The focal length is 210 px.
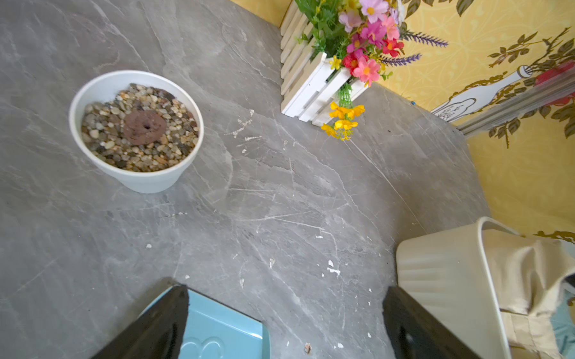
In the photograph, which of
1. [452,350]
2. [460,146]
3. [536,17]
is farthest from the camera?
[460,146]

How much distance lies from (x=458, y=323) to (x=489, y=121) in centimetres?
73.3

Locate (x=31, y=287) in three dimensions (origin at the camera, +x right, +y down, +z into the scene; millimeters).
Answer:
(-207, 82, 170)

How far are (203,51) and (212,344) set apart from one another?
36.2 centimetres

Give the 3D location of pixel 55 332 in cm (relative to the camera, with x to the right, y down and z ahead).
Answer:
(-18.6, 11.5, 16.8)

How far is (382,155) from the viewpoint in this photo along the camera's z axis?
0.47m

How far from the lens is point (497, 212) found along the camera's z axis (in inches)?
26.47

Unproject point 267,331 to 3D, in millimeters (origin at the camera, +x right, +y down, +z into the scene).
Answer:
(-23, 158, 240)

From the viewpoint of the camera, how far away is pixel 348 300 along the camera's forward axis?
0.31 m

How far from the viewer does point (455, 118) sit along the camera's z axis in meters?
0.75

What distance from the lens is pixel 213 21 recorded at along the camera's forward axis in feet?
1.17

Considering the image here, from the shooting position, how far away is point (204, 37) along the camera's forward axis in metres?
0.34

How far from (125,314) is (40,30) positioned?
0.979ft

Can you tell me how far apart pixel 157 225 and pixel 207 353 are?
13.0 centimetres

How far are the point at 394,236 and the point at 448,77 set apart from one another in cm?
47.4

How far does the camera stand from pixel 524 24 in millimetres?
473

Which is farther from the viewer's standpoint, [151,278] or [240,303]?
[240,303]

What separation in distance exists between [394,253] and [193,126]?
1.243 feet

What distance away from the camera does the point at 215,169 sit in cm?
27.7

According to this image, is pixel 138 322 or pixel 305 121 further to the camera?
pixel 305 121

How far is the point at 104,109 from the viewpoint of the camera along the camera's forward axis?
0.17 m

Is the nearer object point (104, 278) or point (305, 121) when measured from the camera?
point (104, 278)

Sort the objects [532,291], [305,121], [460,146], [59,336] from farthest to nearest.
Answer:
1. [460,146]
2. [305,121]
3. [532,291]
4. [59,336]
